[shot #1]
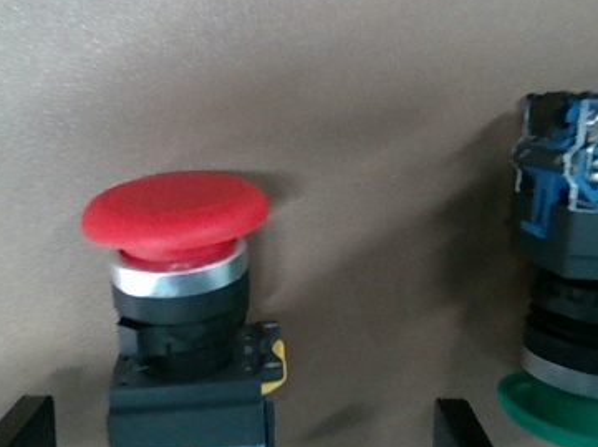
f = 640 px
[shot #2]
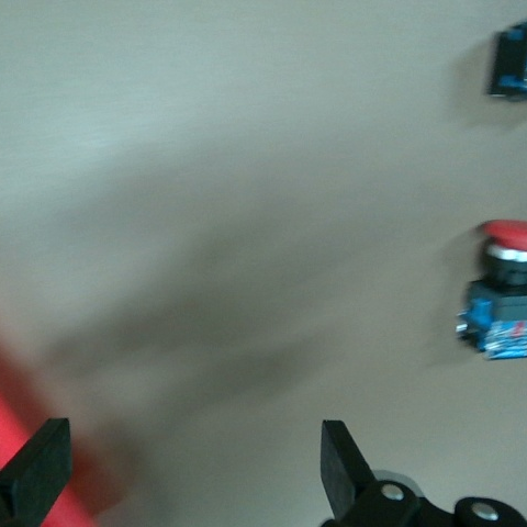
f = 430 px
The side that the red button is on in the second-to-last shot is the left.
